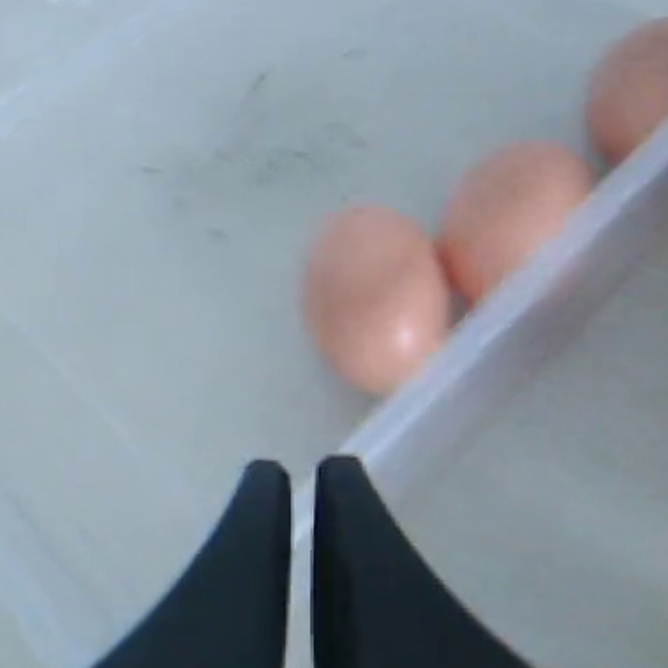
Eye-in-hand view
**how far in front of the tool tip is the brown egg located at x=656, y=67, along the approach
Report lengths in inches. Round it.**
Looks like 7 in.

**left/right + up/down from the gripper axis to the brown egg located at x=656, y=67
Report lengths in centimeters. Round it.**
Move the gripper 11 cm right and 4 cm up.

